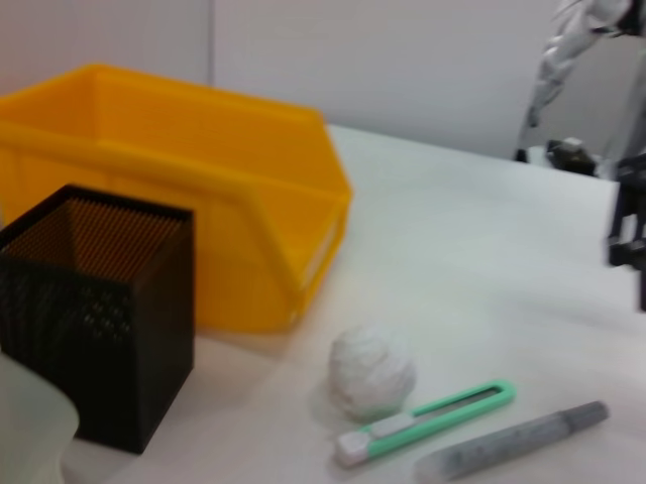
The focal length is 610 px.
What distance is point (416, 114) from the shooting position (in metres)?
0.780

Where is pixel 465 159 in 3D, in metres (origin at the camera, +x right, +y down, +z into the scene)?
(0.175, -0.100, 0.724)

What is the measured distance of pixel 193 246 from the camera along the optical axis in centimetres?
32.3

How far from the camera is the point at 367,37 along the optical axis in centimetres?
74.2

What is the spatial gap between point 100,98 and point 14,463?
303 mm

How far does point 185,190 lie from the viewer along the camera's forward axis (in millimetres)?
348

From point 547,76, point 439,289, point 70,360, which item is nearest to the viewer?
point 70,360

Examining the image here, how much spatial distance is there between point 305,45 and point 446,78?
0.177m

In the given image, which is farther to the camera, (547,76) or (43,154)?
(547,76)

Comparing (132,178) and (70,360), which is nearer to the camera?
(70,360)

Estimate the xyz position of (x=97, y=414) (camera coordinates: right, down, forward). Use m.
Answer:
(-0.107, 0.083, 0.303)

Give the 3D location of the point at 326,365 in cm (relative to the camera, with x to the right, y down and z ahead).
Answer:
(0.6, 7.7, 39.0)

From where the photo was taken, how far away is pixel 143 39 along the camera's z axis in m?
0.625

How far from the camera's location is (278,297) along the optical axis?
14.68 inches

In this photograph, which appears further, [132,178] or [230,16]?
[230,16]

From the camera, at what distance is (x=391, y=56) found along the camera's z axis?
29.51 inches

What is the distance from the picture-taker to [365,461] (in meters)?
0.328

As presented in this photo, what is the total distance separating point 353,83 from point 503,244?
320 millimetres

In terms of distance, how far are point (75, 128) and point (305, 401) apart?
0.875 feet

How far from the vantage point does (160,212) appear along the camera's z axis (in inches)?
12.63

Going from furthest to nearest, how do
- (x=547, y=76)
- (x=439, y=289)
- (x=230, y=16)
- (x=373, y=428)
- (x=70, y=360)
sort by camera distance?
(x=547, y=76) → (x=230, y=16) → (x=439, y=289) → (x=373, y=428) → (x=70, y=360)

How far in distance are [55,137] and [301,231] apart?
19.2 cm

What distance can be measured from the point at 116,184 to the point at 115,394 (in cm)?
12.7
